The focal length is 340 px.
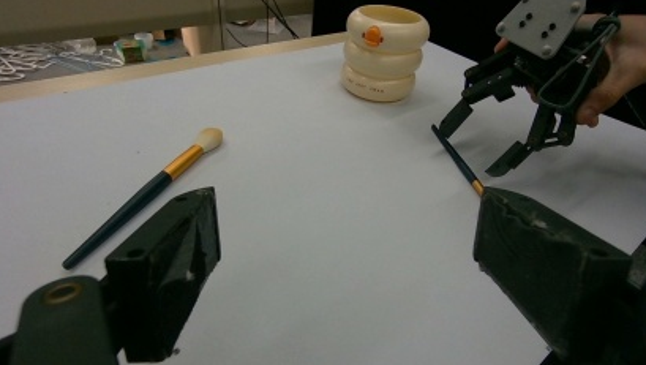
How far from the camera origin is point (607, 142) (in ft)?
1.421

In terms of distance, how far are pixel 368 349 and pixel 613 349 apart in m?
0.163

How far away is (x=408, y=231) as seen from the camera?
0.286 metres

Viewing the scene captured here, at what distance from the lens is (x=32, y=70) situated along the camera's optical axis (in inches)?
69.72

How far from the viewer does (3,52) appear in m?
1.880

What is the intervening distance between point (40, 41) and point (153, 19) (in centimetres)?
44.0

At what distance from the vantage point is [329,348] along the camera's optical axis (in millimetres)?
207

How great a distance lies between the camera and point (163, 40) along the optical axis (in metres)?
2.210

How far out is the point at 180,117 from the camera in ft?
1.260

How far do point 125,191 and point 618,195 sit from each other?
0.476m

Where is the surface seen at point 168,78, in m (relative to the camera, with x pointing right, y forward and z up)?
(-0.206, 0.453, 0.139)

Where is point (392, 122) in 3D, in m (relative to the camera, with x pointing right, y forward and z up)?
(0.085, 0.420, 0.073)

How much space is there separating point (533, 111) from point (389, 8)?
24.7 centimetres

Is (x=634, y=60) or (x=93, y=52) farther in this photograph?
(x=93, y=52)

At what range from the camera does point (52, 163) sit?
1.007 ft

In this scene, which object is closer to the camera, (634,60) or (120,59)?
(634,60)

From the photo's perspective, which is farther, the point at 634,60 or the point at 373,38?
the point at 373,38

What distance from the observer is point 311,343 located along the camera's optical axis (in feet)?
0.683

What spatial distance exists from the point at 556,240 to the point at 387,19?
1.495 feet

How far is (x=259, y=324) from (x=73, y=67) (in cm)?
222.5

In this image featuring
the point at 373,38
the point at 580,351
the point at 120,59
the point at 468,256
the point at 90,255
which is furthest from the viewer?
the point at 120,59

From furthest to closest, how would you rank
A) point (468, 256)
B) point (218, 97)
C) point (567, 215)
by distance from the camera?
point (218, 97)
point (567, 215)
point (468, 256)

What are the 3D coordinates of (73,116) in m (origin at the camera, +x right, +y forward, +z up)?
(-0.271, 0.367, 0.072)
